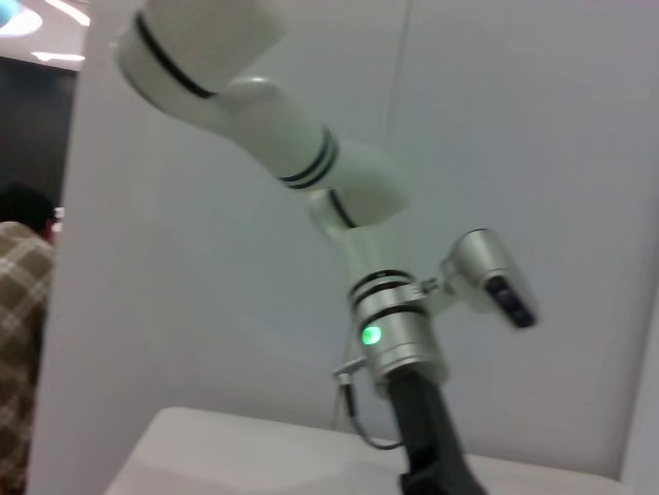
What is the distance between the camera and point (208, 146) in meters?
0.71

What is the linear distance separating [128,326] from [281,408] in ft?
0.67

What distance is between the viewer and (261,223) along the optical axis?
2.348 ft

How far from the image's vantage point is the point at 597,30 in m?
0.71

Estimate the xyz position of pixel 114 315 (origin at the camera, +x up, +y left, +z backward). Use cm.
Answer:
(-7.7, 25.7, -72.8)

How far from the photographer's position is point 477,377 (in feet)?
2.45

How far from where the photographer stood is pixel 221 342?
2.392 feet

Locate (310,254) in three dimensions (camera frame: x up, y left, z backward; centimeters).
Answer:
(-0.6, 3.0, -71.9)

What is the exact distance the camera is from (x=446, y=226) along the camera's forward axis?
2.388ft

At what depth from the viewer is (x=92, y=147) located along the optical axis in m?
0.71

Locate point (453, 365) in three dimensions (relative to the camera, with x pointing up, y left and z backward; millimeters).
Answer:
(-139, -139, -744)

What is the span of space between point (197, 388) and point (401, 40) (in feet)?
1.52

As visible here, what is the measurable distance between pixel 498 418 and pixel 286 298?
29.2cm

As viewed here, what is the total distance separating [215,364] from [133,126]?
0.29 meters

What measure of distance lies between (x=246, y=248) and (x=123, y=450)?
11.07 inches

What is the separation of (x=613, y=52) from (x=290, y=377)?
0.52 m

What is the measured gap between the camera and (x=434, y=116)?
716mm

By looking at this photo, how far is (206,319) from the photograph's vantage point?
0.73 metres
